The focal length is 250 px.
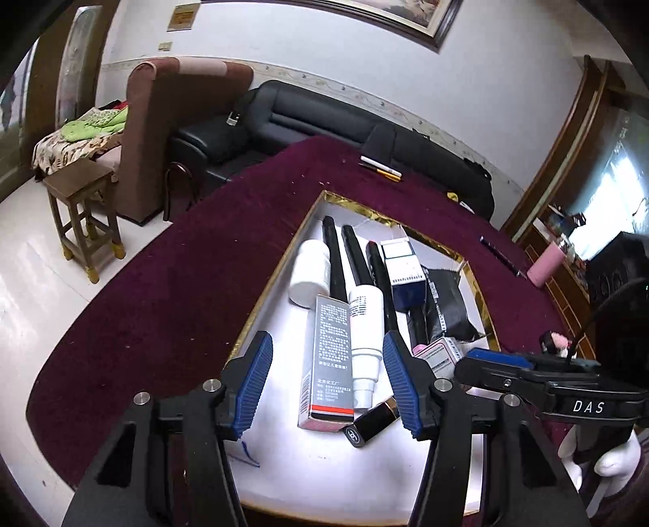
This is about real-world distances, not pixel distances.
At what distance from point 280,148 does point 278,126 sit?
0.159 metres

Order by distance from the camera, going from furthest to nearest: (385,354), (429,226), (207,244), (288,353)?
(429,226) > (207,244) > (288,353) > (385,354)

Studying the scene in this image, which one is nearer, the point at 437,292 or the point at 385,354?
the point at 385,354

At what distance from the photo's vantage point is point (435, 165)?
1.365m

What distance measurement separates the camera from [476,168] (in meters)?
1.408

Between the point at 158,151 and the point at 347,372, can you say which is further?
the point at 158,151

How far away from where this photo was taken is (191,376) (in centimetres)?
12.7

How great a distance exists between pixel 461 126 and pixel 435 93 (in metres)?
0.303

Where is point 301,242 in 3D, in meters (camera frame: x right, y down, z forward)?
(-0.022, -0.031, 0.234)

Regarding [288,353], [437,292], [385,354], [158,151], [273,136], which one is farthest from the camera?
[273,136]

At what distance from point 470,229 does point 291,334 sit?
23.50 inches

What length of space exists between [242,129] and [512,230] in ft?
6.435

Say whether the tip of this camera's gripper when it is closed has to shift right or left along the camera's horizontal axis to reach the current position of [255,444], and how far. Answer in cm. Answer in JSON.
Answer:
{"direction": "left", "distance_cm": 4.0}

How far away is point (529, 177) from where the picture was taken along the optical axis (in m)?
1.379

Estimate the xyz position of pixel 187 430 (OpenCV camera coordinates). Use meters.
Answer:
(-0.039, 0.045, 0.053)

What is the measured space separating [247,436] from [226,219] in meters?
0.203

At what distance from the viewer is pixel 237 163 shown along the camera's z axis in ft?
3.715

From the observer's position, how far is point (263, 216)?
269 millimetres

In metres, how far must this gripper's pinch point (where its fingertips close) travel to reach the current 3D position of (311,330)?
0.045

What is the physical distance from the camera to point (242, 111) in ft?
4.109

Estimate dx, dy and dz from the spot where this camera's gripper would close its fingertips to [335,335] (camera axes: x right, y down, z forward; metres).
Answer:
(0.007, 0.006, 0.033)

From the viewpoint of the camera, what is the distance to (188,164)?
993 millimetres

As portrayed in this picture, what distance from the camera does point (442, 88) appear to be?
1180 millimetres

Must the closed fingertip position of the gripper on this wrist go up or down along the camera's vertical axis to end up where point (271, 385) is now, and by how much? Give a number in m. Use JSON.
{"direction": "down", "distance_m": 0.036}

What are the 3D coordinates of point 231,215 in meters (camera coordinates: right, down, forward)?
(-0.101, -0.064, 0.249)

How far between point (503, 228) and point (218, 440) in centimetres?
204.1

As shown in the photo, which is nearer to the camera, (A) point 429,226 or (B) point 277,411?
(B) point 277,411
